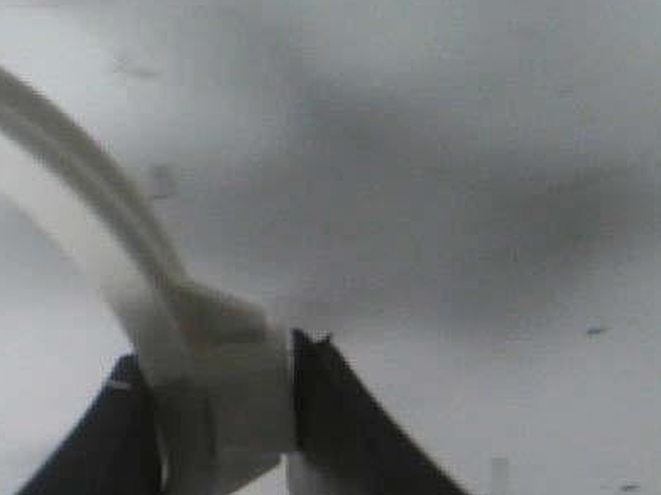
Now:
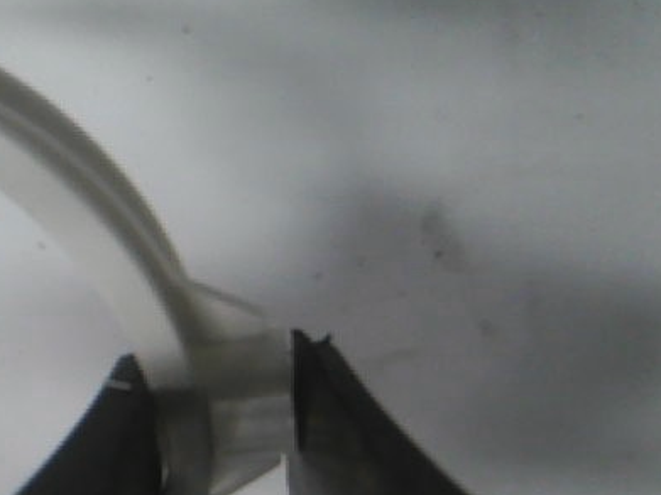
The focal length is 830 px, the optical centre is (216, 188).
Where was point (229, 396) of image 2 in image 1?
moved
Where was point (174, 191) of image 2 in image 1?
out of view
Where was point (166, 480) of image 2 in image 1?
on the gripper
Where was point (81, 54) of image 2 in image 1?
out of view
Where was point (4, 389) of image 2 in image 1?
out of view
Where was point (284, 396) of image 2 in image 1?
moved
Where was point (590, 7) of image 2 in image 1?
out of view
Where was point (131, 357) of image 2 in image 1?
on the gripper
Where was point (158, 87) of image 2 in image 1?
out of view
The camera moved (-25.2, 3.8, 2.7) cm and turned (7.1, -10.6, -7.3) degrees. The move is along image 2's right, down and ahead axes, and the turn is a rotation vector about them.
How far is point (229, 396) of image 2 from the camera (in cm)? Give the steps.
Same point in image 1: it moved, so can't triangulate
Depth by eye ≈ 10.7 cm
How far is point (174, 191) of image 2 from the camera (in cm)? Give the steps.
Same point in image 1: out of view, so can't triangulate
Depth by eye ≈ 19.2 cm
